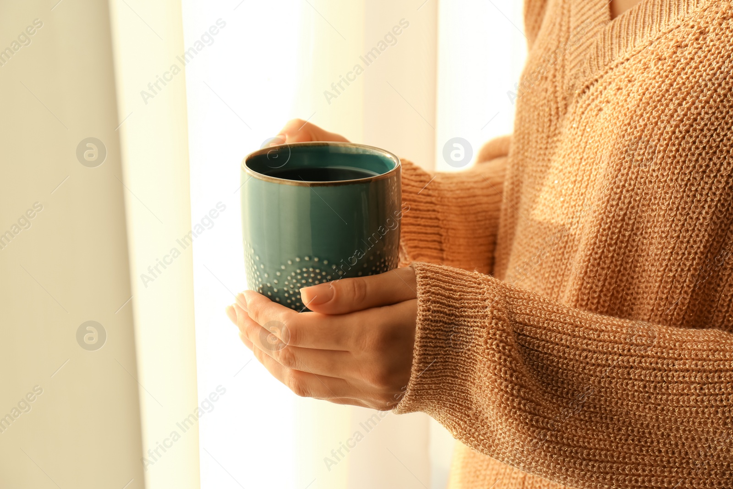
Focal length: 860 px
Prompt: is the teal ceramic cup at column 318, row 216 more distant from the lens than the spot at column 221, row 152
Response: no

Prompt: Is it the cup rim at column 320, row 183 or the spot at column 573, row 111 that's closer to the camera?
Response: the cup rim at column 320, row 183

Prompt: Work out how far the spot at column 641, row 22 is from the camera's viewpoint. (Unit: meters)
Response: 0.565 meters

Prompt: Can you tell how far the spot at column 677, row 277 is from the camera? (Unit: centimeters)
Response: 53.3 centimeters

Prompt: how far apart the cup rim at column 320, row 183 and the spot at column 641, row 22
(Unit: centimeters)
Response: 26.5 centimeters

